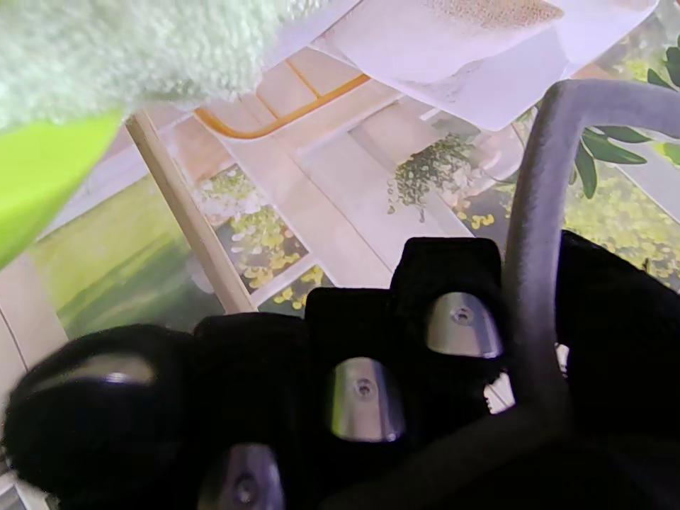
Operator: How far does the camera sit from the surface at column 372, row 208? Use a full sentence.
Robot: The distance from the camera to the surface at column 372, row 208 is 36.4 centimetres.
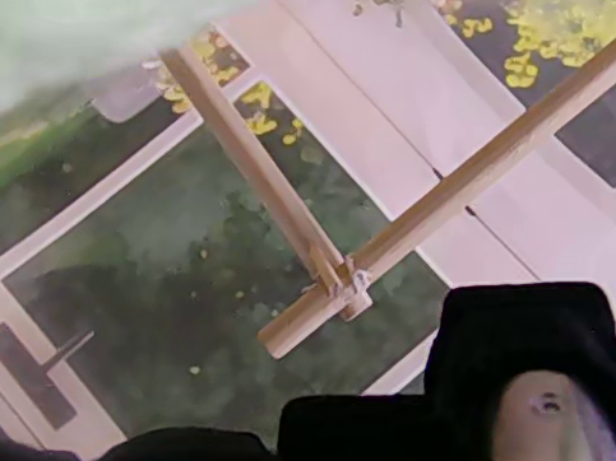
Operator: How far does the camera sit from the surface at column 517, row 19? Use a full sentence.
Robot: The distance from the camera to the surface at column 517, row 19 is 50.7 centimetres.
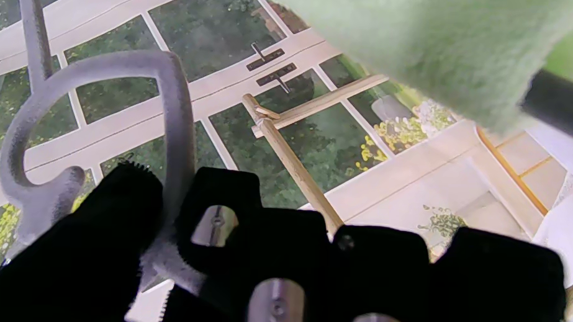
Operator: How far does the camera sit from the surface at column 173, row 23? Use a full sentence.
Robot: The distance from the camera to the surface at column 173, row 23 is 65.3 centimetres.
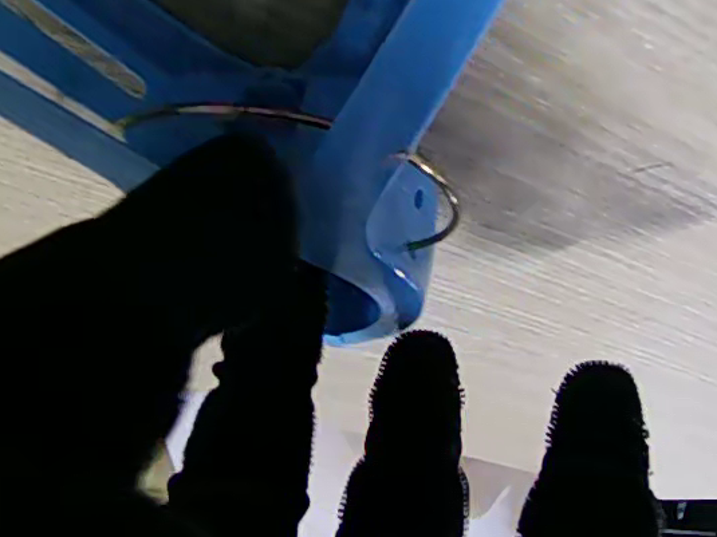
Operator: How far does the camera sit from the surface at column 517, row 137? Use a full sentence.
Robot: The distance from the camera to the surface at column 517, row 137 is 14.4 centimetres.
